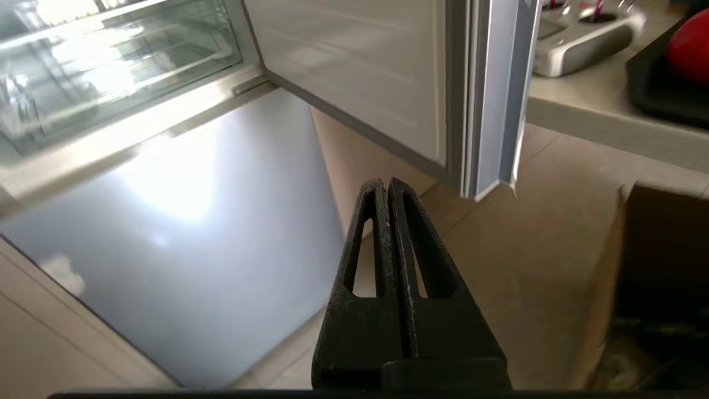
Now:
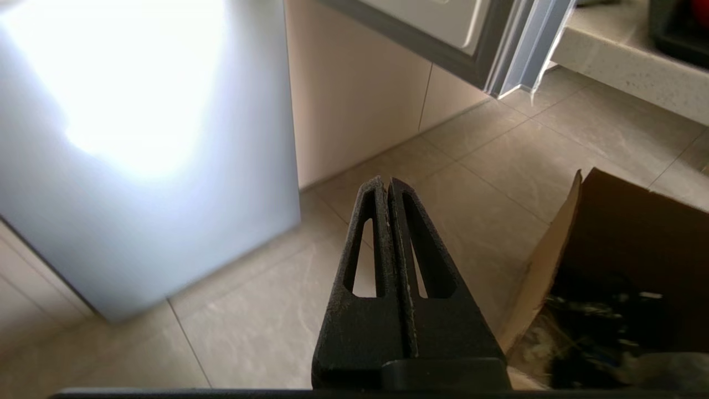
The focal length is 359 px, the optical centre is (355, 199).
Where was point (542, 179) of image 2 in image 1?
[589, 193]
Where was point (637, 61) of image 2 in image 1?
[625, 125]
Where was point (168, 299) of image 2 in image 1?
[249, 372]
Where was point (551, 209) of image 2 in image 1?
[605, 222]
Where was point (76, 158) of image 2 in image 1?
[162, 268]
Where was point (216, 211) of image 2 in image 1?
[279, 286]
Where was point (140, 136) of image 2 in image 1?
[208, 239]
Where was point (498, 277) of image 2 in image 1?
[562, 304]
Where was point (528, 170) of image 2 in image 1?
[572, 186]
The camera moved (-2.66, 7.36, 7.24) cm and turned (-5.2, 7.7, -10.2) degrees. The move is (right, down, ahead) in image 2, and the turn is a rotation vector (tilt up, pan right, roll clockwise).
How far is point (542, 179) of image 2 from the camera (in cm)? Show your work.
In image 1: (589, 193)
Lens distortion: small
With the camera's turn undone = (589, 193) rotated by (5.2, -7.7, 10.2) degrees = (526, 197)
Parallax in y = 197 − 179 = 18 px
Pixels from centre = 197 − 199 = -2 px
Depth = (focal length × move down − pixels from centre × move ahead) / parallax = (359 × 7.36 − (-2) × 7.24) / 18 = (2642.24 − (-14.48)) / 18 = 2656.72 / 18 = 147.6 cm
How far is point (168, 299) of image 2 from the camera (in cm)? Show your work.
In image 1: (249, 372)
Lens distortion: small
With the camera's turn undone = (249, 372) rotated by (5.2, -7.7, 10.2) degrees = (172, 316)
Parallax in y = 316 − 299 = 17 px
Pixels from centre = 316 − 199 = 117 px
Depth = (focal length × move down − pixels from centre × move ahead) / parallax = (359 × 7.36 − 117 × 7.24) / 17 = (2642.24 − 847.08) / 17 = 1795.16 / 17 = 105.6 cm
